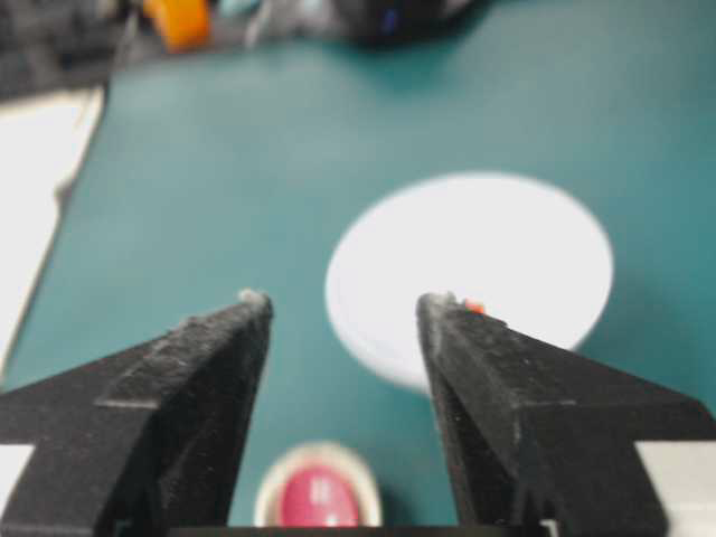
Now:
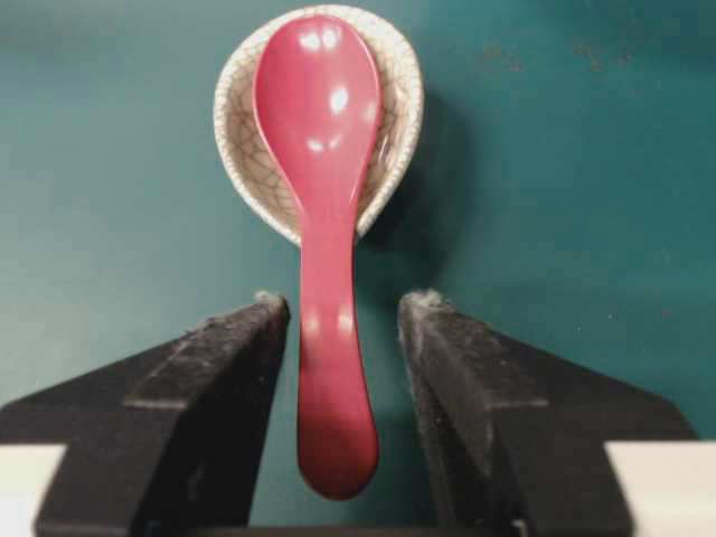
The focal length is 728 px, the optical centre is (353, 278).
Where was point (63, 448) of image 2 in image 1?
on the gripper
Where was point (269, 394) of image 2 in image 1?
on the gripper
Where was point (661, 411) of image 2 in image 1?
on the gripper
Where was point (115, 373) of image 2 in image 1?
on the gripper
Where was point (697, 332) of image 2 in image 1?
out of view
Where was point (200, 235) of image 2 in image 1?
out of view
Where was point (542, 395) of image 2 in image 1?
on the gripper
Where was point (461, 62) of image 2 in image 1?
[405, 474]
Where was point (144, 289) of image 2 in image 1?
out of view
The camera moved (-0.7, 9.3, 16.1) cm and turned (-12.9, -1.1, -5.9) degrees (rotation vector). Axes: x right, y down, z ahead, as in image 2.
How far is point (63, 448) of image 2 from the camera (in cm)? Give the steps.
Same point in image 1: it moves with the camera, so can't triangulate
Estimated depth ~ 7.8 cm
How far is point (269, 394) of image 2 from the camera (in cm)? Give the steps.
Same point in image 1: it moves with the camera, so can't triangulate
Estimated depth ~ 13.5 cm
